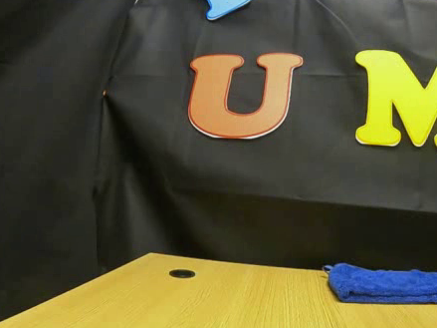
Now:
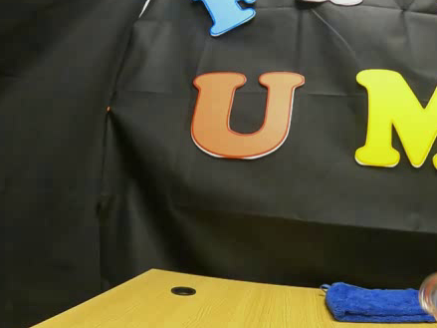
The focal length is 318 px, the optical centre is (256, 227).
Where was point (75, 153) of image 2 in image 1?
[70, 137]
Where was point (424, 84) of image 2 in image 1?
[424, 65]
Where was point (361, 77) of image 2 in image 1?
[360, 57]
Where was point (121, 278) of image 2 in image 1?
[118, 262]
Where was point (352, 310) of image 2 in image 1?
[357, 290]
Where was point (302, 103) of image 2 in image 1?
[300, 83]
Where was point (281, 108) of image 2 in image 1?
[279, 88]
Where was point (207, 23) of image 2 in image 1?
[204, 7]
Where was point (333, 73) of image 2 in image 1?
[332, 54]
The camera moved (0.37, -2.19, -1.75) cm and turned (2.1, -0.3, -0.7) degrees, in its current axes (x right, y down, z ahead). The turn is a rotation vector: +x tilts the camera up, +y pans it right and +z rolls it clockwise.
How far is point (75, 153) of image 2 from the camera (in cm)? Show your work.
Match in image 1: (70, 137)
Lens distortion: too large to triangulate
Depth ~ 74.2 cm
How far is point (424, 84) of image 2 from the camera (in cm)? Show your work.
Match in image 1: (424, 65)
Lens distortion: too large to triangulate
Depth ~ 66.0 cm
